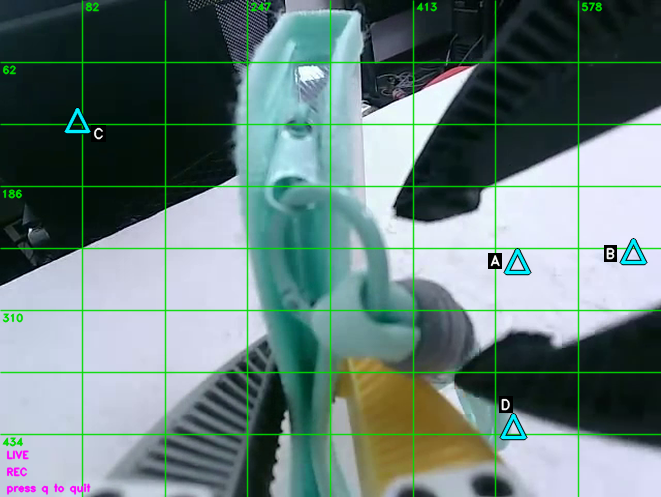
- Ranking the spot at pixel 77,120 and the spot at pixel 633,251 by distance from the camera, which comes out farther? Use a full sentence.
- Between the spot at pixel 77,120 and the spot at pixel 633,251, the more distant from the lens is the spot at pixel 77,120.
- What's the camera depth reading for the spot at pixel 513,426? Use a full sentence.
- In this image, the depth of the spot at pixel 513,426 is roughly 259 millimeters.
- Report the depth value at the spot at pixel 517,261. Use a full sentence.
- The distance from the camera to the spot at pixel 517,261 is 354 millimeters.
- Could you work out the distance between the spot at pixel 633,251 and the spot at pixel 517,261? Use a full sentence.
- The spot at pixel 633,251 and the spot at pixel 517,261 sit about 80 millimeters from each other.
